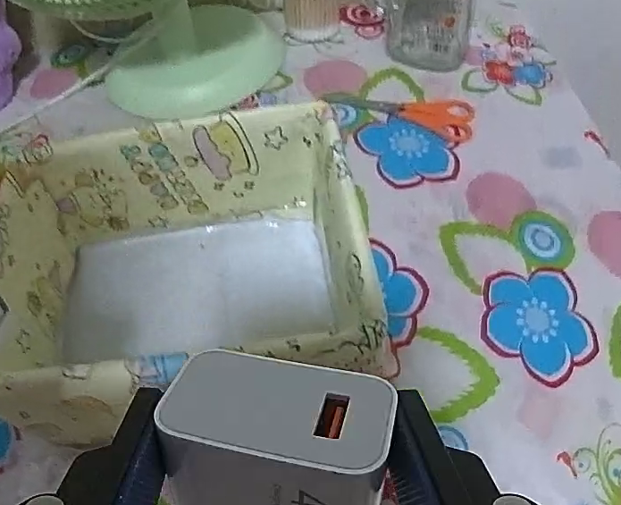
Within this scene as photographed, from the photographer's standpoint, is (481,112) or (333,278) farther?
(481,112)

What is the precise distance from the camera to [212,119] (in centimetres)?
30.8

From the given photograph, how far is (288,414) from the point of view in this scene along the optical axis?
104 mm

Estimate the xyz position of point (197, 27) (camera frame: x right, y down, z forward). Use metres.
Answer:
(-0.108, -0.222, 0.503)

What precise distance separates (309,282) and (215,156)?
0.320 ft

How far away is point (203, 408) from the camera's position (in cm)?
10.5

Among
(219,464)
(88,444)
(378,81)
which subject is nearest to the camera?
(219,464)

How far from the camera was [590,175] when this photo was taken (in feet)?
1.322

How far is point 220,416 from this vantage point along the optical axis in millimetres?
103

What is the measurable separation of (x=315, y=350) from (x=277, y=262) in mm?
139

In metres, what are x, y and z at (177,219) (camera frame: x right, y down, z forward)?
(-0.088, -0.022, 0.356)

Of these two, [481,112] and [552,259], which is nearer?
[552,259]

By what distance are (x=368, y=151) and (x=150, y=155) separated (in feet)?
0.587

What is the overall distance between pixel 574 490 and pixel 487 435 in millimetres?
62

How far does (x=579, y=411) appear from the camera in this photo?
29.2 centimetres

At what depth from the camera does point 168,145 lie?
12.29 inches

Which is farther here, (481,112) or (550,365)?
(481,112)

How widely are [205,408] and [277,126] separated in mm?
235

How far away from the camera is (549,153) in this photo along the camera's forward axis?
1.369 ft

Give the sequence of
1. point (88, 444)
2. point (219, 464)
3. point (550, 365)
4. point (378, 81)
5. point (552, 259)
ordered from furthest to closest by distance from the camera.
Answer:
point (378, 81)
point (552, 259)
point (550, 365)
point (88, 444)
point (219, 464)

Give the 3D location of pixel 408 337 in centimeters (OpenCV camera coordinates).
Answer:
(6.0, 5.1, 32.9)

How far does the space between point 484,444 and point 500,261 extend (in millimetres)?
128

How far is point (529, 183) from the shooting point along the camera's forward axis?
398 millimetres
